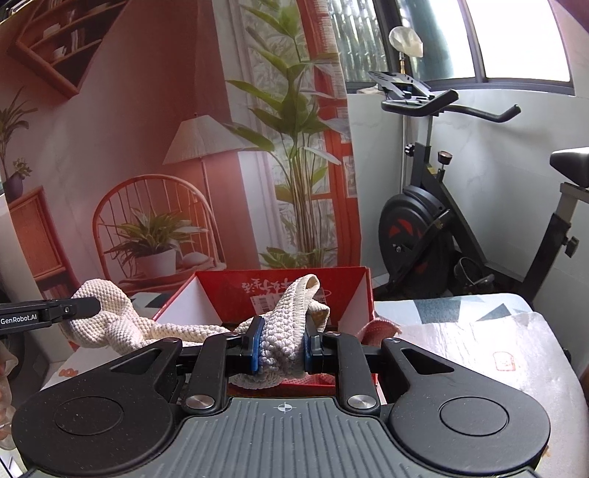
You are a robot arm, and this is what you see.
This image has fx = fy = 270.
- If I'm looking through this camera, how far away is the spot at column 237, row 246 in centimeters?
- 90.4 cm
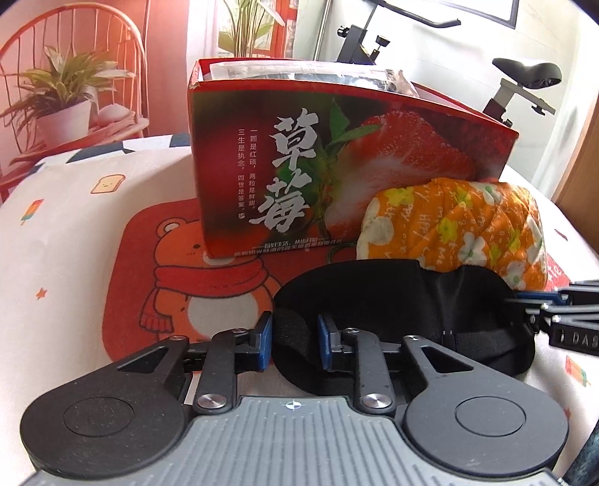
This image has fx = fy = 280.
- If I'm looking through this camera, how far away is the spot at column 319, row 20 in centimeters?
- 106.7 cm
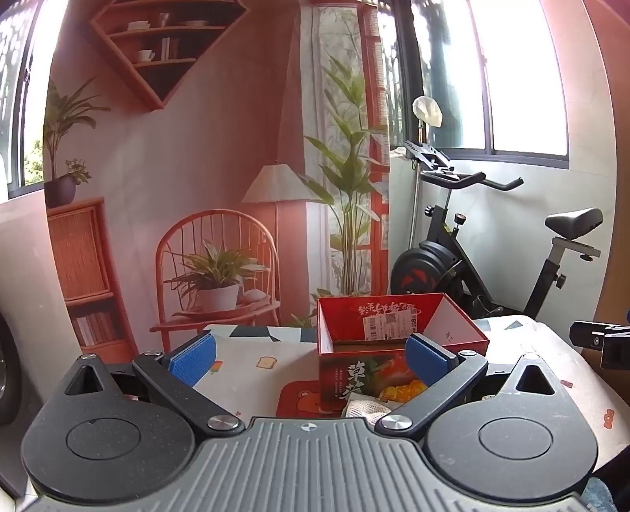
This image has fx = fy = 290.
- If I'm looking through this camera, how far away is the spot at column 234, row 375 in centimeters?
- 59.8 cm
